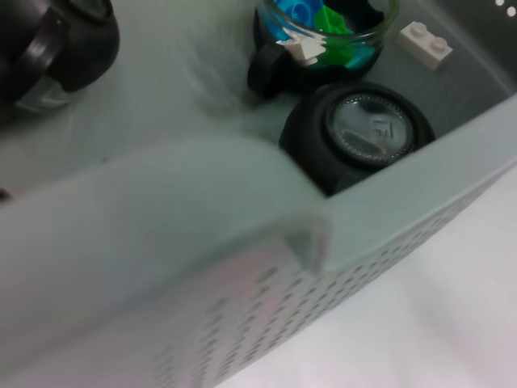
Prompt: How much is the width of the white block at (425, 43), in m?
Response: That'd be about 0.019 meters.

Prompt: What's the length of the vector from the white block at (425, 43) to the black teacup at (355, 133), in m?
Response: roughly 0.125 meters

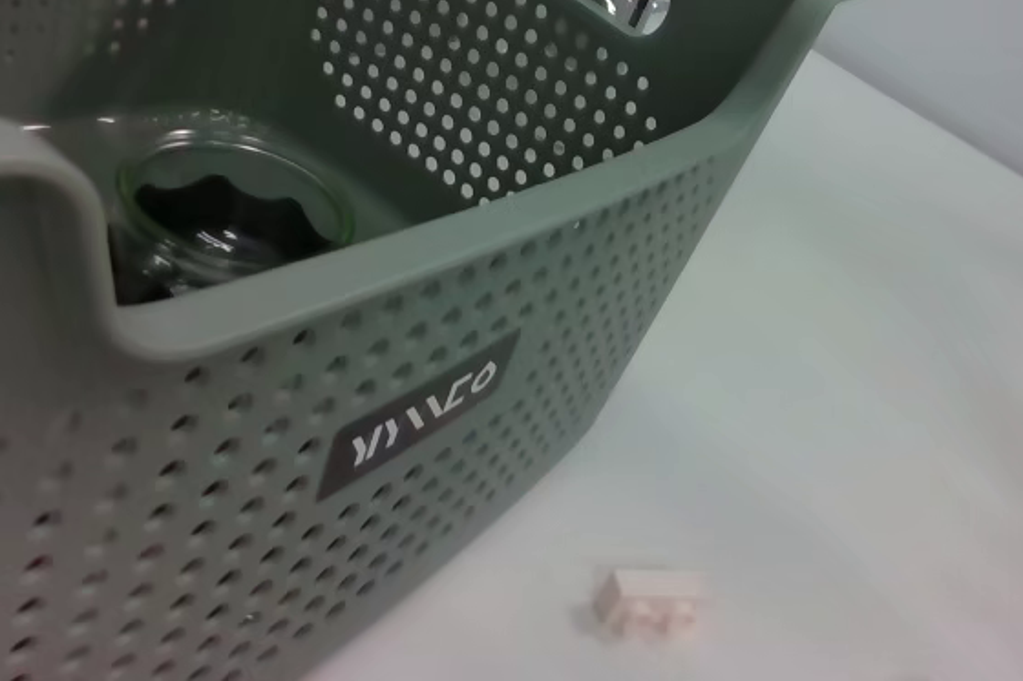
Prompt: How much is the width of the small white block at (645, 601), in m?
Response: That'd be about 0.021 meters.

